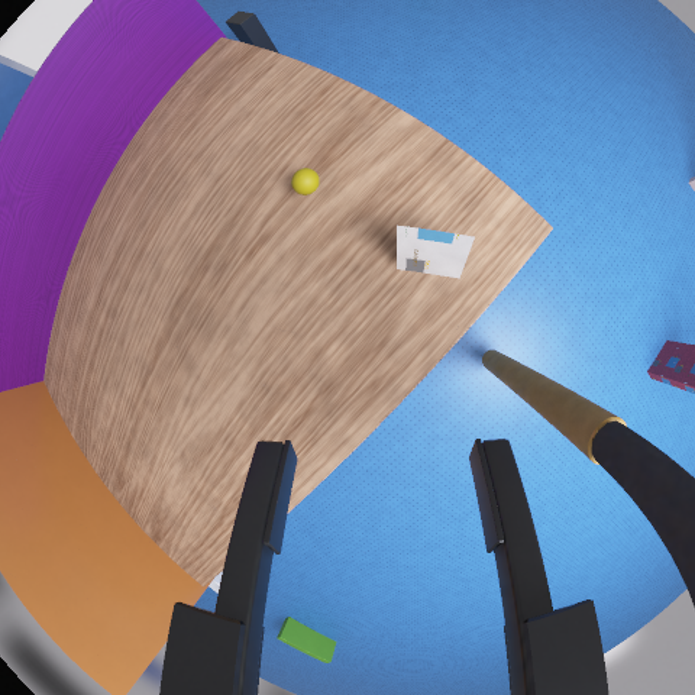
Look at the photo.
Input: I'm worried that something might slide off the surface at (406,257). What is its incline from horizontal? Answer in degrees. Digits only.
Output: 65
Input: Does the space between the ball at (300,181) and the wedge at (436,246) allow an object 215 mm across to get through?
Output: no
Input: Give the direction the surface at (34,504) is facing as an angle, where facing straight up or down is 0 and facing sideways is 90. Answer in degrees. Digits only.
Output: 90
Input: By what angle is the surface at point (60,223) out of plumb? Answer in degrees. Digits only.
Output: 0
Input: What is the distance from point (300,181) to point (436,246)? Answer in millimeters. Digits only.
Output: 217
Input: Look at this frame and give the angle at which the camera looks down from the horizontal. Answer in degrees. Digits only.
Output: 76
